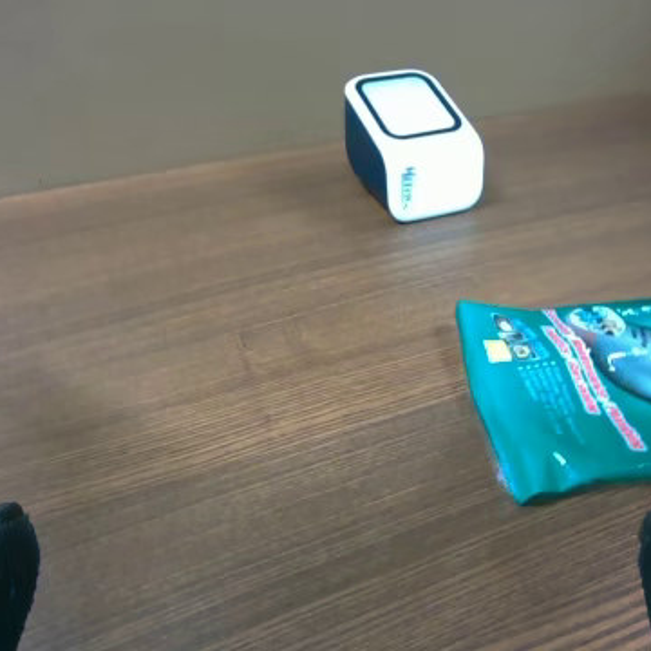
the small white box at column 409, row 134 sideways distance from gripper	53 mm right
gripper advance to level with the green packet at column 626, row 395	185 mm
the small white box at column 409, row 134 approach-axis distance ahead of gripper	416 mm
hand lateral shift for the green packet at column 626, row 395	147 mm right
